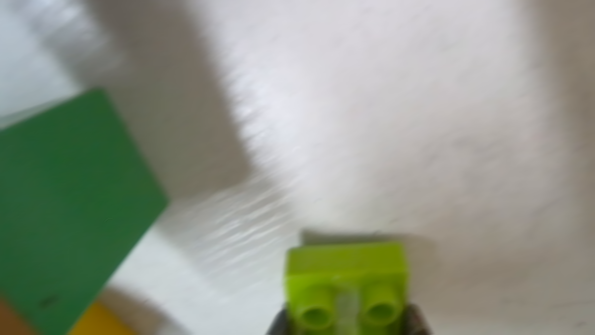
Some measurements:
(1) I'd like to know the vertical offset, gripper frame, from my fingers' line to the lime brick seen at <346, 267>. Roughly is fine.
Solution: up: 2 centimeters
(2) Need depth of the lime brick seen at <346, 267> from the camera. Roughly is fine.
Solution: 9 centimeters
